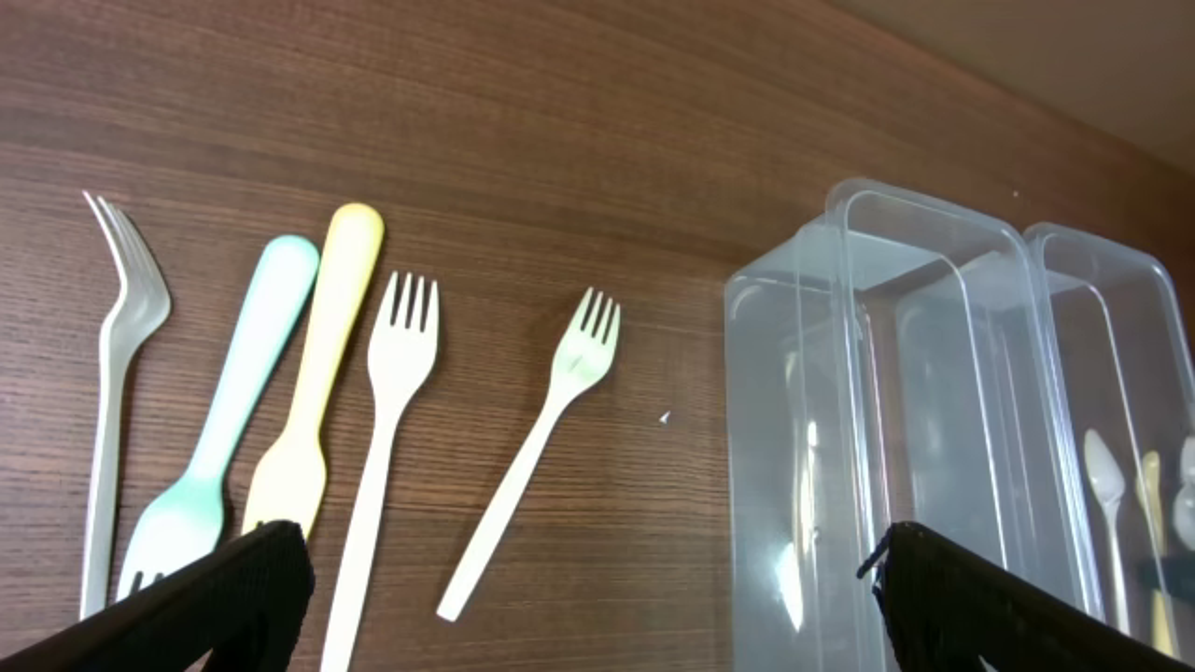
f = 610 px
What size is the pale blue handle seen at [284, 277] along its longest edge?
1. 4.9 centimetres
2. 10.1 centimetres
2.
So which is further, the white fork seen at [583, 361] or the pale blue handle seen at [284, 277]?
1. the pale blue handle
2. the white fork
2.
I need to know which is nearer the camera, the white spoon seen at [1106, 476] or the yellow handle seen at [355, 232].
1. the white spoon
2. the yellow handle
2.
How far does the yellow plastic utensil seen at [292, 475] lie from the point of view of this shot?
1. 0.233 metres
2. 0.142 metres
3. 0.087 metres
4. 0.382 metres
1.
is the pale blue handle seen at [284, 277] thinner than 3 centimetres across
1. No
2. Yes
2.
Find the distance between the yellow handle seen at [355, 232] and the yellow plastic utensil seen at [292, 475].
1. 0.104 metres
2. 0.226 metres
1.
